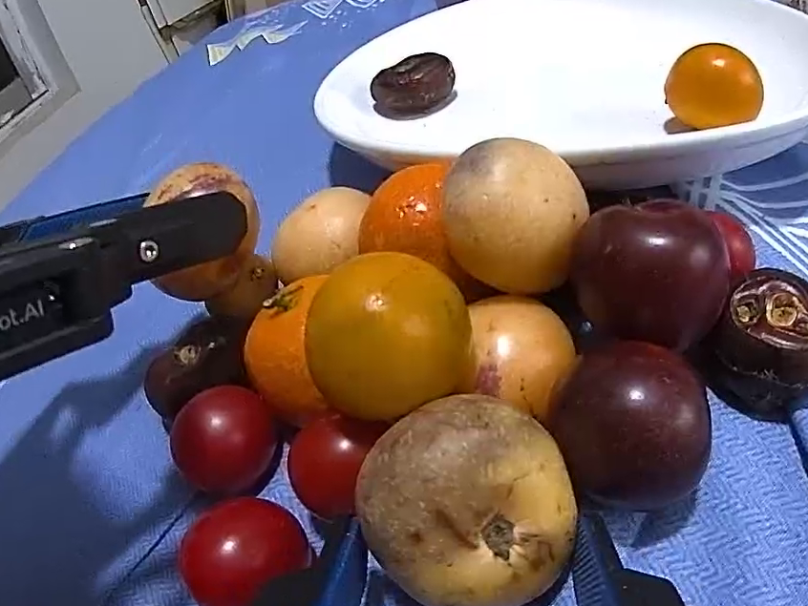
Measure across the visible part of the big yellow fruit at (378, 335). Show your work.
Real span ≈ 3.7 cm
Edges: (308, 368), (462, 298)
Apparent span = √((462 - 308)² + (368 - 298)²) = 169 px
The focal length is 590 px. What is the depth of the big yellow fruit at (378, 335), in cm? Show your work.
Depth = focal length × real span / apparent span = 590 × 3.7 / 169 = 12.9 cm
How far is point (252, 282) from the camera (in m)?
0.182
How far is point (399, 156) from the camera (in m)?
0.188
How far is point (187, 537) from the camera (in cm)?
12.8
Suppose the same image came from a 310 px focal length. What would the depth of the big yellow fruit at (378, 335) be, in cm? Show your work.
Depth = focal length × real span / apparent span = 310 × 3.7 / 169 = 6.8 cm
